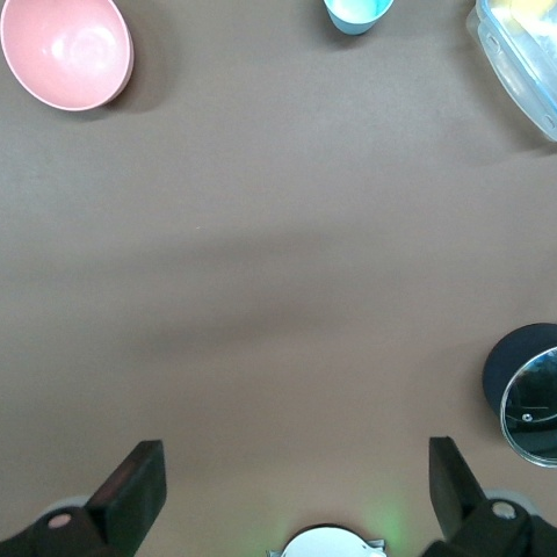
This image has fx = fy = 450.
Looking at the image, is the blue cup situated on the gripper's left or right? It's right for the blue cup.
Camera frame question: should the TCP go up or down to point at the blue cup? The answer is up.
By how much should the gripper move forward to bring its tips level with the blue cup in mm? Around 337 mm to go.
